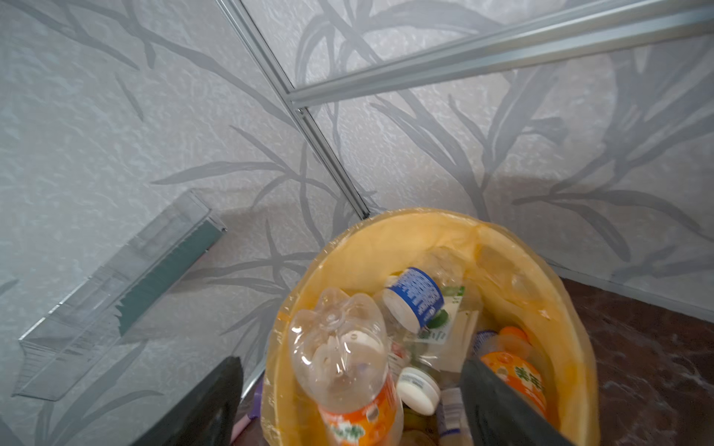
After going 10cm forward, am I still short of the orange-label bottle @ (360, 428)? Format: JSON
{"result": false}
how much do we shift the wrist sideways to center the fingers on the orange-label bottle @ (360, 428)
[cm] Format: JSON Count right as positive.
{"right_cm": 1.0}
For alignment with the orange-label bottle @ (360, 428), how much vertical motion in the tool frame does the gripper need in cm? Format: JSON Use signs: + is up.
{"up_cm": -16.0}
